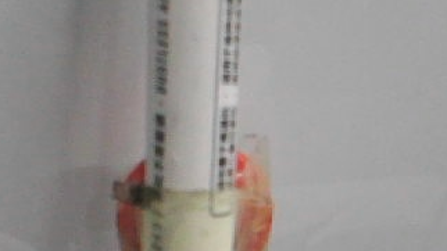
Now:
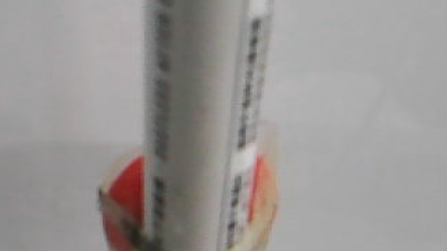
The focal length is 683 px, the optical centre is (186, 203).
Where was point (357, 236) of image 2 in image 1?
out of view
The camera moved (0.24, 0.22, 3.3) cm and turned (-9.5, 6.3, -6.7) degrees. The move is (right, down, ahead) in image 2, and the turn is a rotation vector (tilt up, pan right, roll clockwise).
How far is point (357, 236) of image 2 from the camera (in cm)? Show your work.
In image 1: out of view, so can't triangulate
Estimated depth ≈ 17.3 cm
